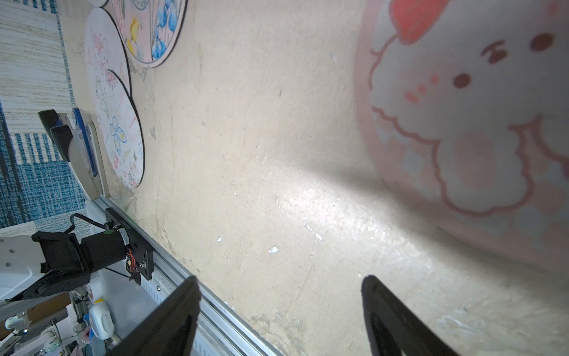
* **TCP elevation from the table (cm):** 7
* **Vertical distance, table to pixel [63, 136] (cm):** 5
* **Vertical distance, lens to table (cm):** 14
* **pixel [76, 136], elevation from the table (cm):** 3
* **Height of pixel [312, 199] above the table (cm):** 0
